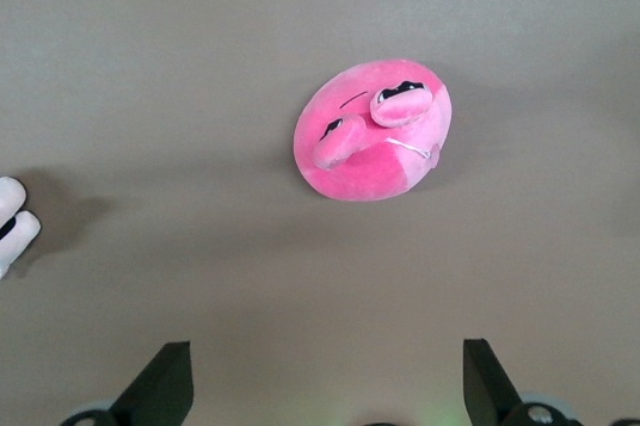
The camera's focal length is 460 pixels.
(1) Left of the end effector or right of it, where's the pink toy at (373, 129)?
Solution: Right
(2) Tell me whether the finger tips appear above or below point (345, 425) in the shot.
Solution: Above
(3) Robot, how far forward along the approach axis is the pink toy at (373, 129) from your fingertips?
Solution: 293 mm
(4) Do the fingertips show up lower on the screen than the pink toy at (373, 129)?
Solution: Yes
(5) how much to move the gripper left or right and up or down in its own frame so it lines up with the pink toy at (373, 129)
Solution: Right 27 mm, up 75 mm
